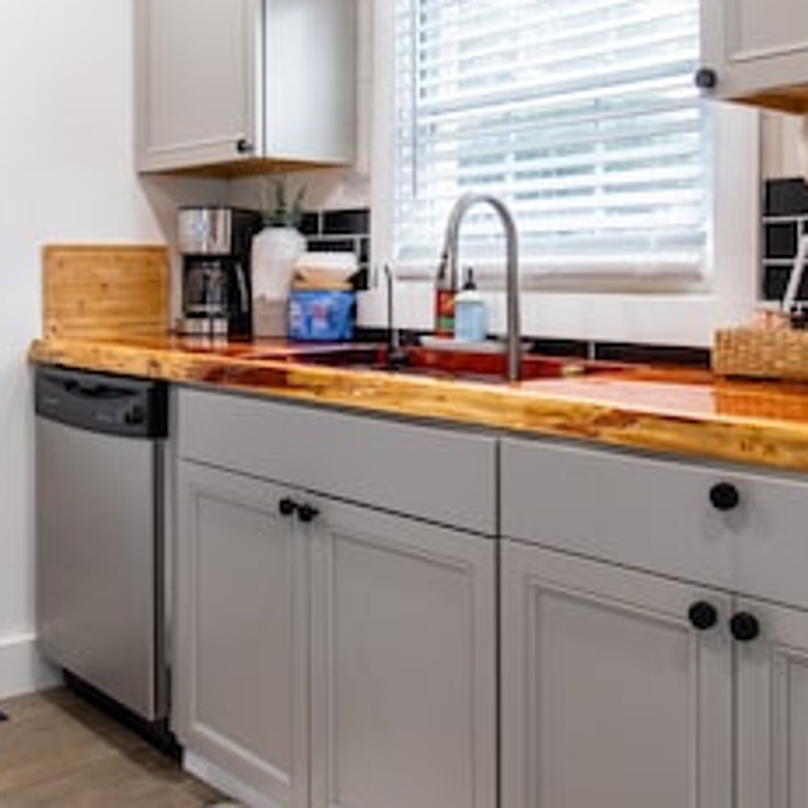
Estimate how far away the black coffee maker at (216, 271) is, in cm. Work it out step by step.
Opposite edges: (218, 205), (209, 336)
True size ≈ 38.9 cm
Size in pixels = √((218 - 209)² + (336 - 205)²) = 131 px
Focal length ≈ 1080 px
Depth = focal length × true size / size in pixels = 1080 × 38.9 / 131 = 320.7 cm
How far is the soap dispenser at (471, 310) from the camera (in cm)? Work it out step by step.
Opposite edges: (466, 267), (469, 343)
True size ≈ 17.5 cm
Size in pixels = √((469 - 466)² + (343 - 267)²) = 76 px
Depth = focal length × true size / size in pixels = 1080 × 17.5 / 76 = 248.7 cm
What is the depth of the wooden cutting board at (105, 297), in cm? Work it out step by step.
Opposite edges: (40, 290), (171, 290)
True size ≈ 38.9 cm
Size in pixels = 171 - 40 = 131 px
Depth = focal length × true size / size in pixels = 1080 × 38.9 / 131 = 320.7 cm
